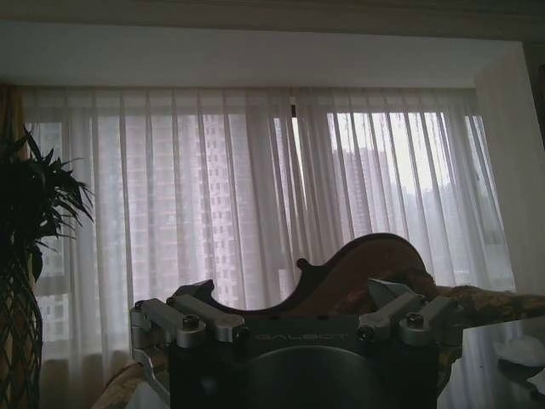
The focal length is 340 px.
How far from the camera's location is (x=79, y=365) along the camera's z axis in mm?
2189

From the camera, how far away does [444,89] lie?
10.288ft

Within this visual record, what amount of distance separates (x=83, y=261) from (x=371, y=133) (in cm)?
246.6

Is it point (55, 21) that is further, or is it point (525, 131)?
point (525, 131)

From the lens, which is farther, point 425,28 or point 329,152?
point 329,152

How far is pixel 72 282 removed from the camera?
7.420 ft

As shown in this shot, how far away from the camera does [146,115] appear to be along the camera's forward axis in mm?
2511

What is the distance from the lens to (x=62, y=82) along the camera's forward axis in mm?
2232

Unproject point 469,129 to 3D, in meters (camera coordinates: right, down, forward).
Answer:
(1.836, -0.740, 3.116)

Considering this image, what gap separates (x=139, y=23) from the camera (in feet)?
5.487

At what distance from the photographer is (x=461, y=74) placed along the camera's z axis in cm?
261.1

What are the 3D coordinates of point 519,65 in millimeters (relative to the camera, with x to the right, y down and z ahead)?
(1627, -953, 2204)

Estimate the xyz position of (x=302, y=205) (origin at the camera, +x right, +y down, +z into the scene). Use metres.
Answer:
(0.232, -0.026, 2.666)

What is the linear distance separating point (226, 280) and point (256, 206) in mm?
598

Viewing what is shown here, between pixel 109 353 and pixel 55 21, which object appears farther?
pixel 109 353

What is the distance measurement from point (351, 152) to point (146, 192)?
167.2cm

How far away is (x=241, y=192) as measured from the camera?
8.433 feet

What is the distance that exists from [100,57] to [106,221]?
106.0 cm

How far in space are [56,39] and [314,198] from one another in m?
1.924

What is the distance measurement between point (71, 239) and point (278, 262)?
1457 millimetres

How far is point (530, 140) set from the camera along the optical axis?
7.150 ft
